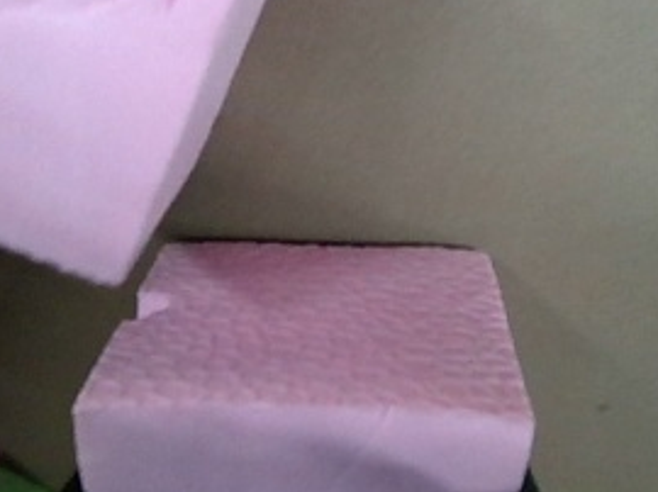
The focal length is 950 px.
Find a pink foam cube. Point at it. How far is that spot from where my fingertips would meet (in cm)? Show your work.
Where the fingertips would meet: pixel (313, 491), depth ≈ 16.4 cm
Pink foam cube: pixel (303, 429), depth ≈ 11.9 cm
Forward = object depth − fingertip depth = 11.9 − 16.4 = -4.5 cm
Right of the fingertips ≈ 0.2 cm
Down from the fingertips ≈ -2.5 cm
Distance = √(forward² + right² + down²) = √((-4.5)² + 0.2² + (-2.5)²) = 5.2 cm
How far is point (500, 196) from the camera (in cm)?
17.5
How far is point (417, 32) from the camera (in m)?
0.168
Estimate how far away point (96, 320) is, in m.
0.182
